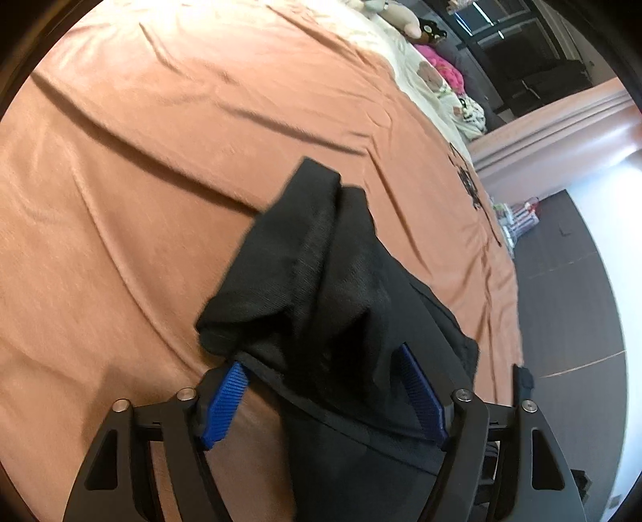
1. Camera distance of the orange-brown bedspread at (160, 152)? Use a full sentence.
The distance between the camera and the orange-brown bedspread at (160, 152) comes out to 10.2 centimeters.
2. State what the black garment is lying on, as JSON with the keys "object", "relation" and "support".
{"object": "black garment", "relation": "on", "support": "peach-orange sheet"}
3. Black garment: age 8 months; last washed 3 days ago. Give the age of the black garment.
The black garment is 8 months old.
4. Distance of the black pants at (332, 304) from the lens? Use a full sentence.
The black pants at (332, 304) lie at roughly 8.4 centimeters from the camera.
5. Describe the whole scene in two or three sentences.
A gripper with two black fingers is positioned over a crumpled black garment lying on a peach-orange sheet. Beyond the sheet there are soft toys and a bright pink item near the top, and a grey floor on the right. The view is curved at the edges, as if seen through a wide-angle lens.
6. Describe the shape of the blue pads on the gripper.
flat, narrow rectangles
